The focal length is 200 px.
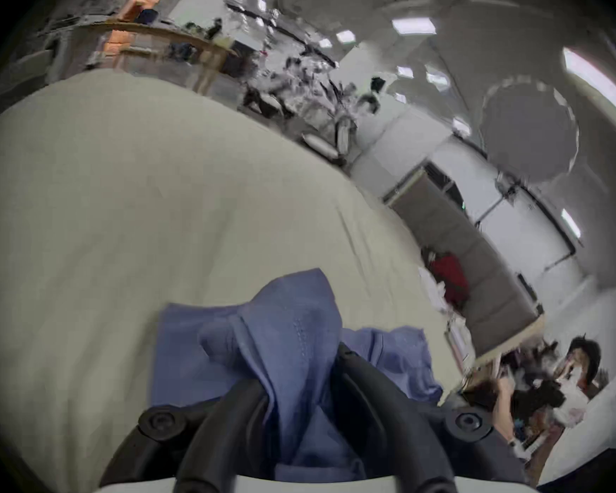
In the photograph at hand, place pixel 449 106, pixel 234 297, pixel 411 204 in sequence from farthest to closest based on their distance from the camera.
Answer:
1. pixel 449 106
2. pixel 411 204
3. pixel 234 297

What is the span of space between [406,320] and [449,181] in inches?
168.63

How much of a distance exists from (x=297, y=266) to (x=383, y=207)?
98.6 centimetres

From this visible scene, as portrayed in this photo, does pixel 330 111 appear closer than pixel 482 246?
No

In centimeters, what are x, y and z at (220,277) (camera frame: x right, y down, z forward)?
(-10.3, 3.5, 21.9)

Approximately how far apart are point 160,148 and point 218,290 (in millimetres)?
315

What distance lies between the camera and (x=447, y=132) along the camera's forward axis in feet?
6.786

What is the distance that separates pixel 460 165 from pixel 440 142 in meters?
5.012

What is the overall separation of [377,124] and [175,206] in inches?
150.67

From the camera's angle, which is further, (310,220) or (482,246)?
(482,246)

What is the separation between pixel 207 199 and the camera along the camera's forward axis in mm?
289

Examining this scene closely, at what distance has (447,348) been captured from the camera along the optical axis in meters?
0.480

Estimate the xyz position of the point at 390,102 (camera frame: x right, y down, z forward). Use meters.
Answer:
(1.484, -2.683, 2.891)

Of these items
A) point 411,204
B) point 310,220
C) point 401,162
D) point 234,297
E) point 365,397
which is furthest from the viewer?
point 401,162

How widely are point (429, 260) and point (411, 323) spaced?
0.589m

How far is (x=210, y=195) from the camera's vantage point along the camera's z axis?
0.300m

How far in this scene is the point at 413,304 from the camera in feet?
1.672

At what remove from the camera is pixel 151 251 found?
17.9 cm

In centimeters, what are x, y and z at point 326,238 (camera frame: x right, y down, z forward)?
(3.9, -1.8, 44.0)

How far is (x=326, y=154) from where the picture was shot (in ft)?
7.664

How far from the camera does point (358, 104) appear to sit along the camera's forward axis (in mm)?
1989

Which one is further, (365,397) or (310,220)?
(310,220)

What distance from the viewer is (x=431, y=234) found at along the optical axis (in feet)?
3.291
